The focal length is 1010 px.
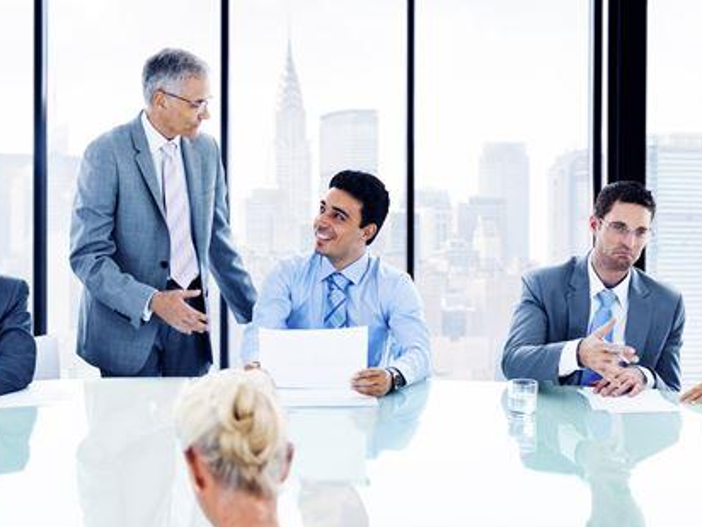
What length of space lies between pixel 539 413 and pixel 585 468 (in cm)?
68

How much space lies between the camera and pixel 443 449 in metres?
2.46

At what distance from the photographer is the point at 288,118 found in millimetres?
5484

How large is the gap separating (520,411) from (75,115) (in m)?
3.45

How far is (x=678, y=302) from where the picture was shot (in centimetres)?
364

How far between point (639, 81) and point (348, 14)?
1.54m

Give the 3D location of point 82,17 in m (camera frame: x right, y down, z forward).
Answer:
(-1.48, -1.36, 5.51)

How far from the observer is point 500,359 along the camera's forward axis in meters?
3.78

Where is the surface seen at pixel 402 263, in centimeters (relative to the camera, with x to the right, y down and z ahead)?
(27, 0, 540)

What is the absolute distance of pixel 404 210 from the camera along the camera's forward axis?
5364 mm

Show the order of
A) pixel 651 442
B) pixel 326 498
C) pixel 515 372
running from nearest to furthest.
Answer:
1. pixel 326 498
2. pixel 651 442
3. pixel 515 372

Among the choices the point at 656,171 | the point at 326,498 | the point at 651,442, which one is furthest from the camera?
the point at 656,171

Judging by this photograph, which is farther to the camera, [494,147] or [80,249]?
[494,147]

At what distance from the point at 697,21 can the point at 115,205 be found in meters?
3.16

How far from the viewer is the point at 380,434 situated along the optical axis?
261 cm

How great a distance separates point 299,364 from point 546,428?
0.80 m

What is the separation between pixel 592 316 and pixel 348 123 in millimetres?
2232

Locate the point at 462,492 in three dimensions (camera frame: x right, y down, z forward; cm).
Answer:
(22, 46, 207)

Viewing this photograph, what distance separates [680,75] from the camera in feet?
17.4

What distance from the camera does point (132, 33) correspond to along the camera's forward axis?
5.60 m

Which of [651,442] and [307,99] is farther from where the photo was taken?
[307,99]

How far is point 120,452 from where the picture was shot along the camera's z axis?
92.5 inches

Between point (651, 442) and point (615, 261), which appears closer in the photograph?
point (651, 442)
